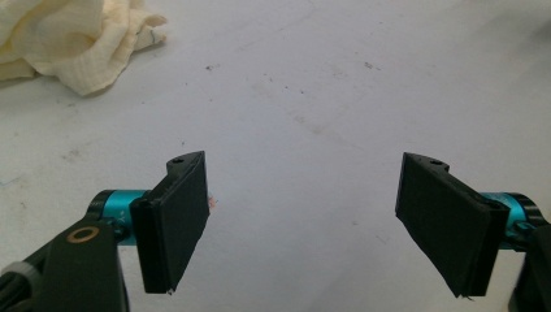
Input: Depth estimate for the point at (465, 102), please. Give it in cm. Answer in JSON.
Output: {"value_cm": 23.4}
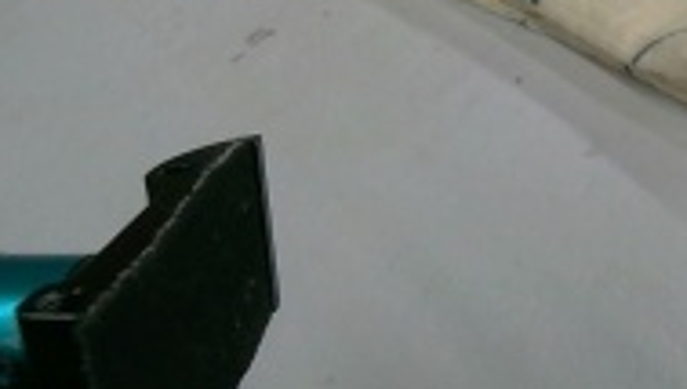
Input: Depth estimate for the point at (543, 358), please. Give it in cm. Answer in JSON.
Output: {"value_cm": 15.9}
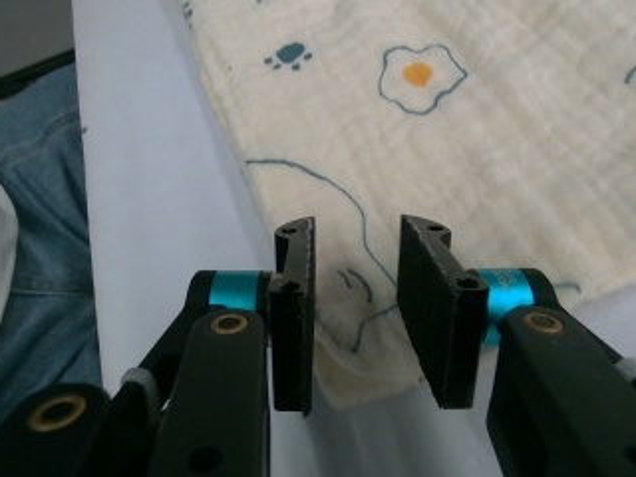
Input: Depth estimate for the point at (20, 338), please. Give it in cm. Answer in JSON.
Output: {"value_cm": 23.7}
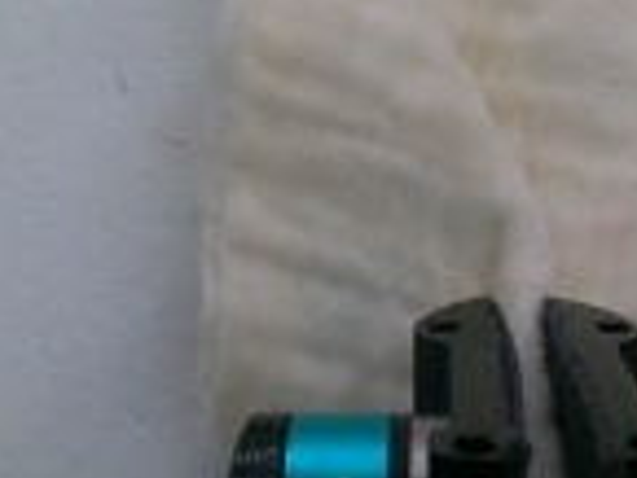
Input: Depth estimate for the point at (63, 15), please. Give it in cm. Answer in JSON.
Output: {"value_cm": 14.9}
